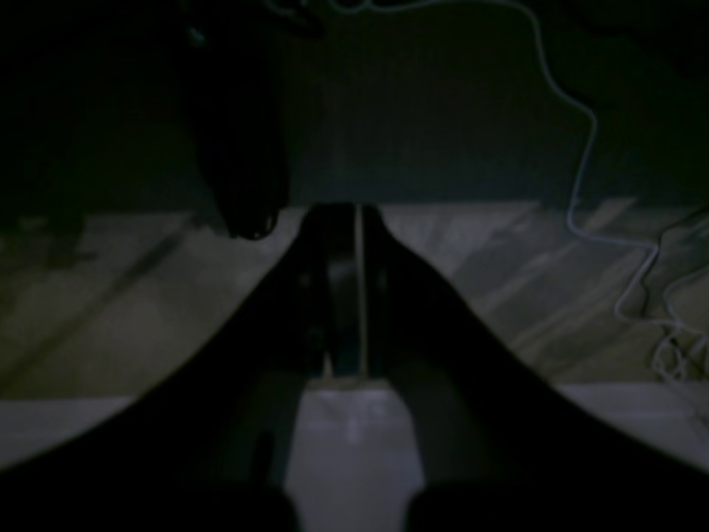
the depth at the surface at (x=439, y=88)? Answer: The surface at (x=439, y=88) sits 0.56 meters from the camera.
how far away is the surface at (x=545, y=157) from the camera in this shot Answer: Looking through the camera, the surface at (x=545, y=157) is about 0.63 meters away.
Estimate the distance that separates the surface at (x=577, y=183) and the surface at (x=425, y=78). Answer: From the surface at (x=577, y=183) to the surface at (x=425, y=78) it is 0.32 meters.
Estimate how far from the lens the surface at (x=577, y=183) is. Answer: The camera sees the surface at (x=577, y=183) at a depth of 0.66 meters.
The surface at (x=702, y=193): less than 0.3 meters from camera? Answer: no
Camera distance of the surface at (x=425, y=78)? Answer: The surface at (x=425, y=78) is at a depth of 0.55 meters.
